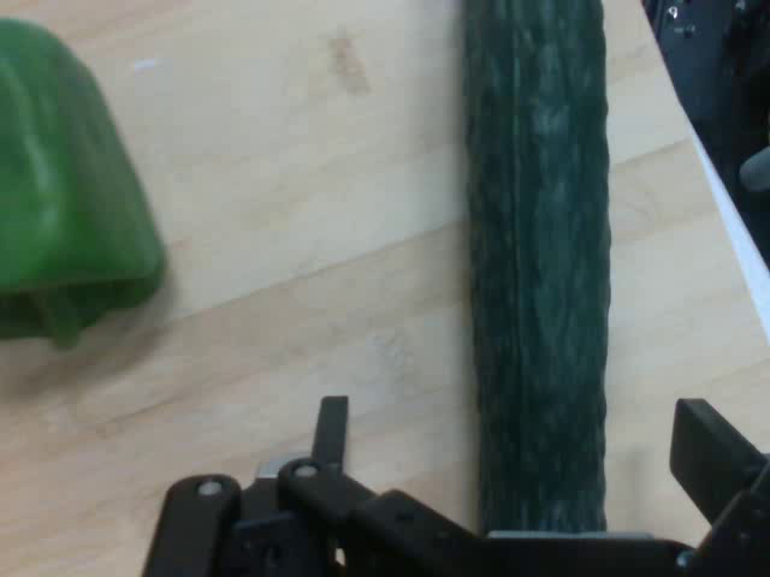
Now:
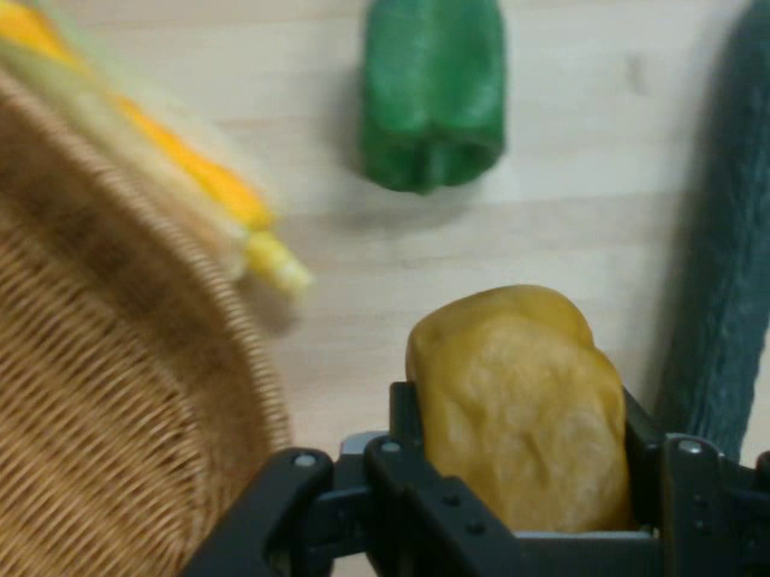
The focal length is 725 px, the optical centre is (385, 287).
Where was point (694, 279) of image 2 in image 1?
[476, 371]
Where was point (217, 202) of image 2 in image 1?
out of view
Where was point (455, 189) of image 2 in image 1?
[142, 306]
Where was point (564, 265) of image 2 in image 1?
[318, 372]
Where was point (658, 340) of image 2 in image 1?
[469, 444]
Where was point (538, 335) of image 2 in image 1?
out of view
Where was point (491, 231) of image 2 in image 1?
[207, 352]
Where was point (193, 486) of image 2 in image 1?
out of view
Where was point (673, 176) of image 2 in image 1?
[437, 202]
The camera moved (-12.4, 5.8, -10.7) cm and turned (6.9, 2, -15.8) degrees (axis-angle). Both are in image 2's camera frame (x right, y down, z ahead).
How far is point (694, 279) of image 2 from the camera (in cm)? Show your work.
Same point in image 1: (476, 371)
Lens distortion: small
With the camera's turn undone = (476, 371) rotated by (-6.9, -2, 15.8) degrees = (414, 478)
Parallax in x = 414 - 694 = -280 px
Pixels from centre = 414 - 385 = 29 px
Depth = (focal length * move right - pixels from centre * move ahead) / parallax = (725 * (-12.4) - 29 * (-10.7)) / (-280) = (-8990 - (-310.3)) / (-280) = -8679.7 / (-280) = 31.0 cm
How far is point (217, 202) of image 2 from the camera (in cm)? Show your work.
Same point in image 1: out of view, so can't triangulate
Depth by eye: about 30.4 cm
